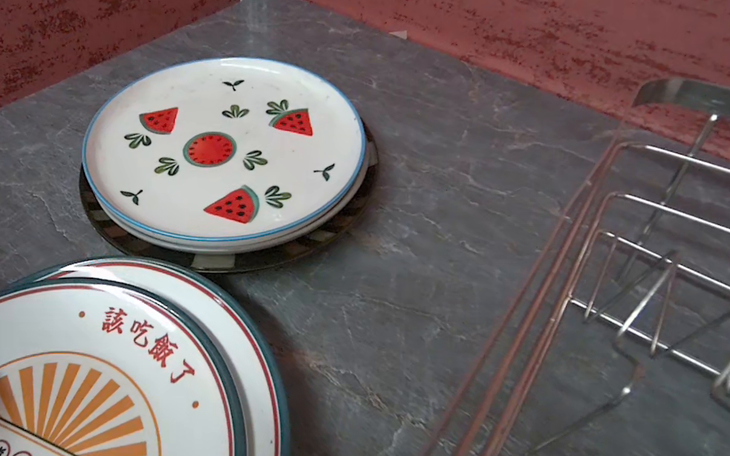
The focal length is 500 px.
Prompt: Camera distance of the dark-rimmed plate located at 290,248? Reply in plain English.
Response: That's 31.0 cm.

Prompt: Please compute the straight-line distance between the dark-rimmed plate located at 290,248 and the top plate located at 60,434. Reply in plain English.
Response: About 15.9 cm apart.

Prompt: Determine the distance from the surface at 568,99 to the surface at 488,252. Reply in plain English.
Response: Around 20.5 cm.

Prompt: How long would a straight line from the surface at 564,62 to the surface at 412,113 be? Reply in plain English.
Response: Roughly 15.2 cm in a straight line.

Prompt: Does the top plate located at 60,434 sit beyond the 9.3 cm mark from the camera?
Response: Yes

